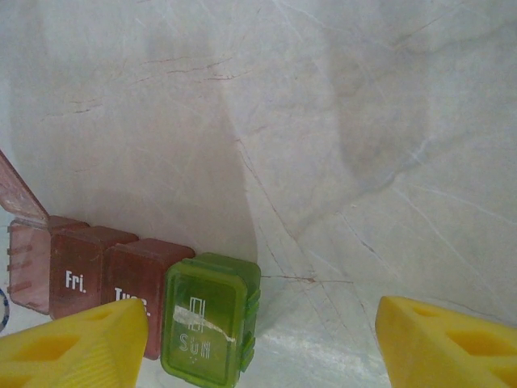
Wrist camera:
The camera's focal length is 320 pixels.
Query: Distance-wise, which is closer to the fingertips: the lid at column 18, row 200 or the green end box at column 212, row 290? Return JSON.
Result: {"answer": "green end box"}
